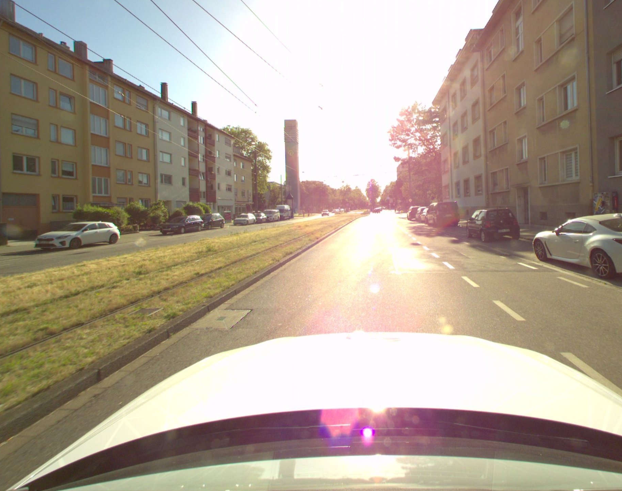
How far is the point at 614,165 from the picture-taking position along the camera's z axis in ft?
33.7

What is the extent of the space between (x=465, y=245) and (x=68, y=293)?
1256 cm

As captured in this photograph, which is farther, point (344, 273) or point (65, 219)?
point (65, 219)

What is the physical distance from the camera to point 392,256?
10.7 meters

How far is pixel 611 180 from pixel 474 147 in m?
17.2

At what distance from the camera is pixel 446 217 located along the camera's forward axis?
23.7 meters

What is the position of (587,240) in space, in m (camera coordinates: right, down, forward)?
(6.29, -0.07, 6.58)

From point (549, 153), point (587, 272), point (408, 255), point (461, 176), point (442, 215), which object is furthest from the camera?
point (461, 176)

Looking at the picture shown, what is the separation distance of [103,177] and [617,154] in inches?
1561

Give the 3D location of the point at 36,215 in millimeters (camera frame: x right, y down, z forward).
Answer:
(-20711, -2531, 29725)

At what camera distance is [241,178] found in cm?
6906

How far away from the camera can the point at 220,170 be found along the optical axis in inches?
2324

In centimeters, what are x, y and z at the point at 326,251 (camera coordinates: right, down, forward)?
(68, 21, 1233)

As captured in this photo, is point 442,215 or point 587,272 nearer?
point 587,272

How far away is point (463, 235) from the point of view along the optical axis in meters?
17.1

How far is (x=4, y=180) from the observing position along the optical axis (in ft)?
89.3

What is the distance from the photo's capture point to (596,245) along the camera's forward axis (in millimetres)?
6222

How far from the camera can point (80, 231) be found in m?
21.6

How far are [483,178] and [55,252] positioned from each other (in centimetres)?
2800

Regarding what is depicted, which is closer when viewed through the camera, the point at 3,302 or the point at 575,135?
the point at 3,302

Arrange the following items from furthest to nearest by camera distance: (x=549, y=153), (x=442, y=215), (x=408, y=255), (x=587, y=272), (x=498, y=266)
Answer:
(x=442, y=215) > (x=549, y=153) > (x=408, y=255) > (x=498, y=266) > (x=587, y=272)

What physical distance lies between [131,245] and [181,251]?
34.4 feet

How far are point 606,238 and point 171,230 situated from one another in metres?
30.3
